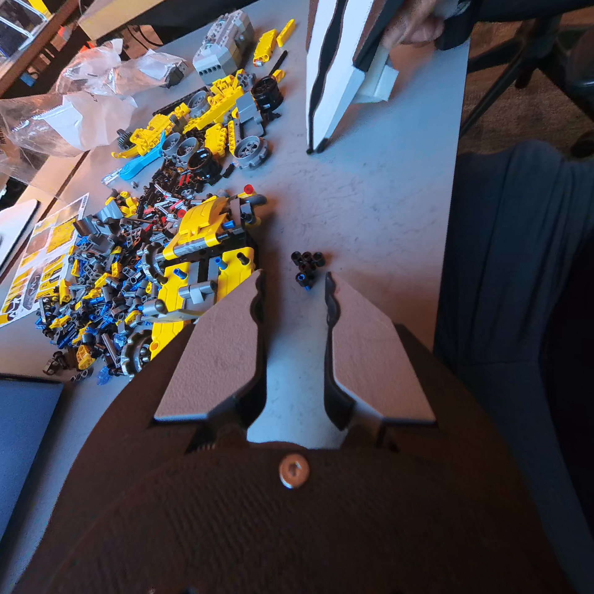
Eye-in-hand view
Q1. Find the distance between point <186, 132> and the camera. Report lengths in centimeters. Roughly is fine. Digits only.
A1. 32

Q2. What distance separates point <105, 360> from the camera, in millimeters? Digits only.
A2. 220

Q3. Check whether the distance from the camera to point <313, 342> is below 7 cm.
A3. No.

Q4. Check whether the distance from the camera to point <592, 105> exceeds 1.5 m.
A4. No.

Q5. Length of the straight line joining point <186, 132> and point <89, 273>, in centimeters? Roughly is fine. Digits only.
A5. 21

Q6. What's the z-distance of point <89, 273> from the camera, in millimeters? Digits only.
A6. 284

